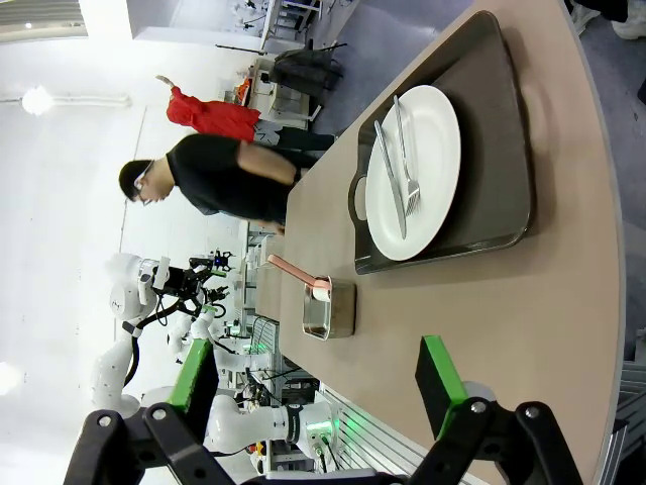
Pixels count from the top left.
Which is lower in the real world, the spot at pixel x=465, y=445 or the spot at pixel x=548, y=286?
the spot at pixel x=548, y=286
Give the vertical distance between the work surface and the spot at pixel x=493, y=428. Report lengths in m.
0.204 meters
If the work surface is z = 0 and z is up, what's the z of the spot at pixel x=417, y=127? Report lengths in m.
0.017 meters
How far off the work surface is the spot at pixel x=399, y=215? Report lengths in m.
0.019 meters
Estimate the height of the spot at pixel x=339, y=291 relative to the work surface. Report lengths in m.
0.043 meters
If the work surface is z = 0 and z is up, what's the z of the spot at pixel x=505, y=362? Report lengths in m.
0.000 meters
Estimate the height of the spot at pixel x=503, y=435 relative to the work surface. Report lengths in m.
0.201 meters
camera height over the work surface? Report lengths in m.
0.292 meters
